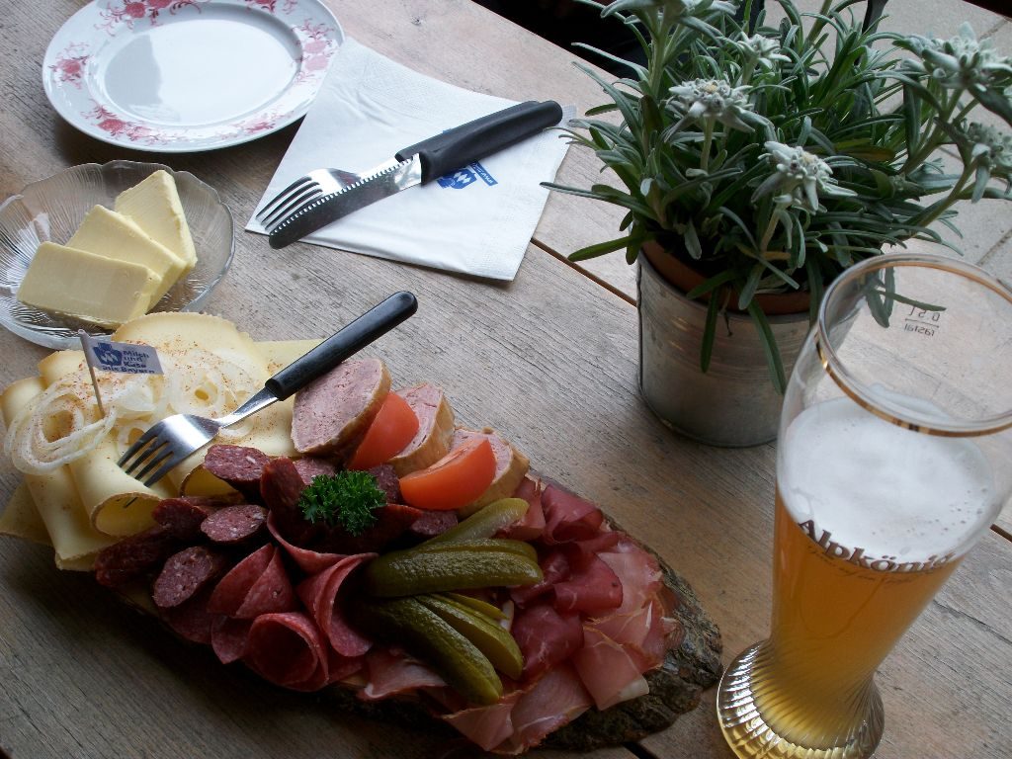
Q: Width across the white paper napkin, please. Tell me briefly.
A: 157 millimeters
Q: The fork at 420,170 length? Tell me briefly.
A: 198 millimeters, roughly.
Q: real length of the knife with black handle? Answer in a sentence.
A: I'd say 194 millimeters.
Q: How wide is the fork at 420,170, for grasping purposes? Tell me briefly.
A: Probably around 22 millimeters.
